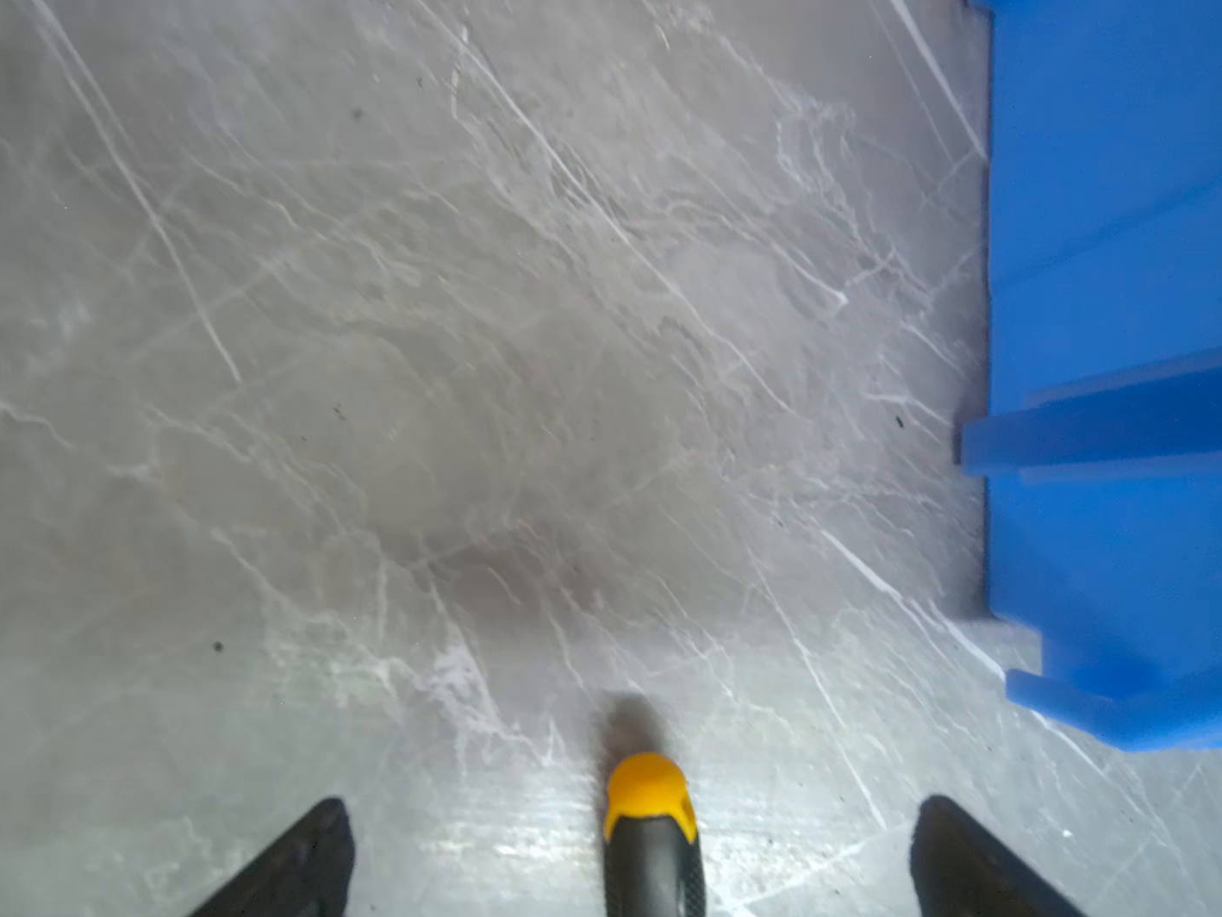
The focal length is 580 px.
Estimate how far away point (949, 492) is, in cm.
18.0
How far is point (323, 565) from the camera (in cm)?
15.2
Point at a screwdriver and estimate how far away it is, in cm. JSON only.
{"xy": [654, 861], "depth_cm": 14.2}
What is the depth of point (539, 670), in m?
0.16
